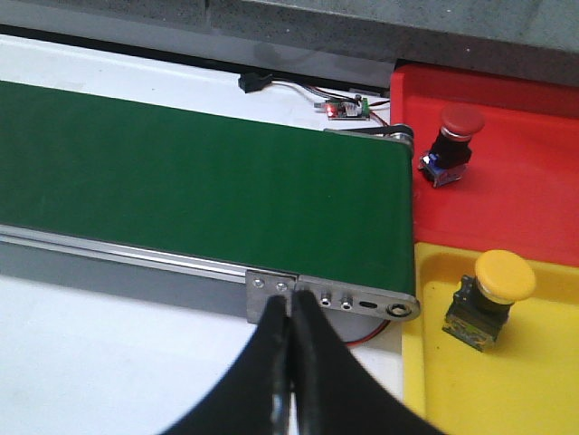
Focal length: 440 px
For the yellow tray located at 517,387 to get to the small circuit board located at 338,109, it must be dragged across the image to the left.
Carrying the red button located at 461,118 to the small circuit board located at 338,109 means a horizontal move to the left in the frame.
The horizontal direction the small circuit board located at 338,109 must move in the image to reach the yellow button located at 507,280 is right.
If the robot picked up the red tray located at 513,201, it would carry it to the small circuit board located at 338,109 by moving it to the left in the frame.
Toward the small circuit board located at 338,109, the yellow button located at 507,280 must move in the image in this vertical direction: up.
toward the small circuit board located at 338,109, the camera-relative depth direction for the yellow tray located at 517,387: farther
